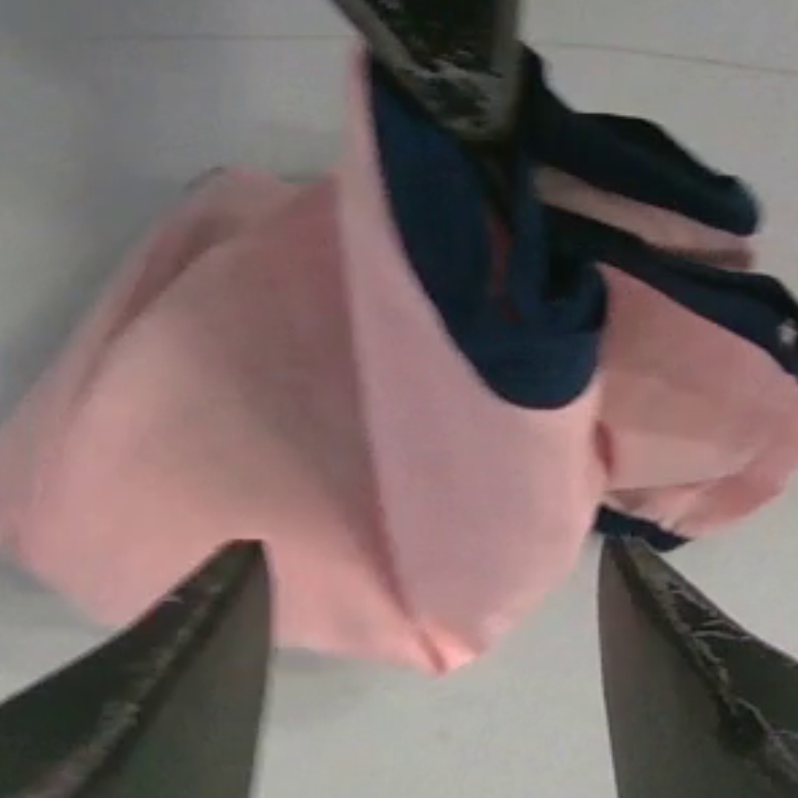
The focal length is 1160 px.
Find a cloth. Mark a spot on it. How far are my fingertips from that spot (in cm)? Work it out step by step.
Where the fingertips would meet: at (432, 571), depth ≈ 14.9 cm
Cloth: at (330, 419), depth ≈ 26.4 cm
Forward = object depth - fingertip depth = 26.4 - 14.9 = 11.5 cm
Right of the fingertips ≈ -2.5 cm
Down from the fingertips ≈ -2.0 cm
Total distance = sqrt(forward^2 + right^2 + down^2) = sqrt(11.5^2 + (-2.5)^2 + (-2.0)^2) = 11.9 cm
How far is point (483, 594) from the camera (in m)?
0.24
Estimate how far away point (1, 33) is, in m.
0.29
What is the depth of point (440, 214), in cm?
19.9
